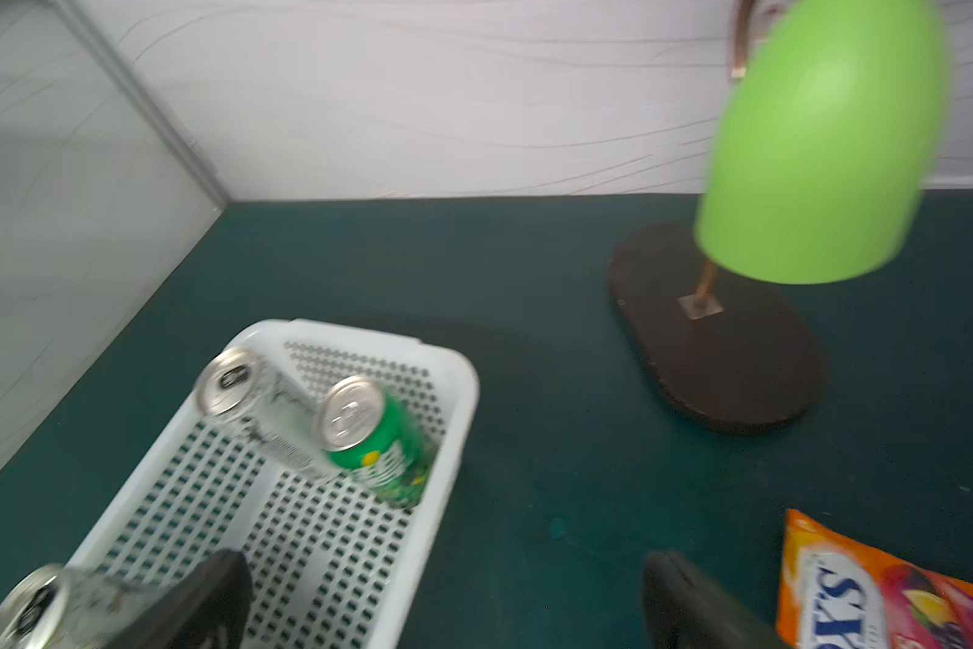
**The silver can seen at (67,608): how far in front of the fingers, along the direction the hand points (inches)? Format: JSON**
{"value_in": 3.5}

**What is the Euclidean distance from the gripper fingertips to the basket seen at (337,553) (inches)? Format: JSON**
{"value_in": 12.2}

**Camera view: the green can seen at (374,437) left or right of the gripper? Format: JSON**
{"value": "left"}

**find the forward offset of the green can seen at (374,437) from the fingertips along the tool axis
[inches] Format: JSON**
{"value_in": 6.9}

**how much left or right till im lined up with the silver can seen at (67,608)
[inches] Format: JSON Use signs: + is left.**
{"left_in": 8.7}

